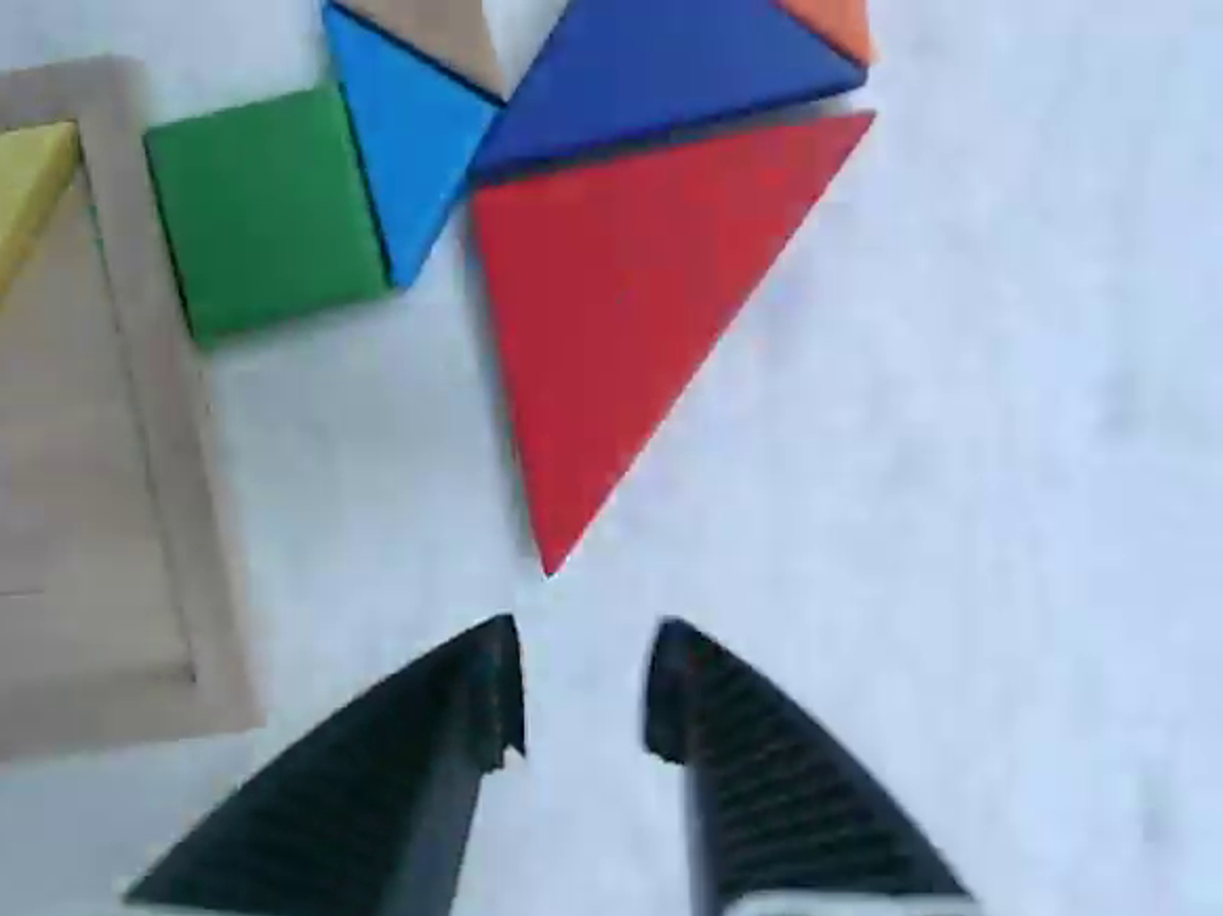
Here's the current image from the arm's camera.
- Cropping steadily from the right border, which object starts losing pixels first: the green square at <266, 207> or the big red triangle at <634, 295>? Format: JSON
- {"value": "the big red triangle"}
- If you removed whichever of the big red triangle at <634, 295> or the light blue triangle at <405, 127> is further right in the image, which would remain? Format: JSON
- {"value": "the light blue triangle"}
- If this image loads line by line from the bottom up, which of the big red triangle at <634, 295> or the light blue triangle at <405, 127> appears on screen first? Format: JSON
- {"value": "the big red triangle"}
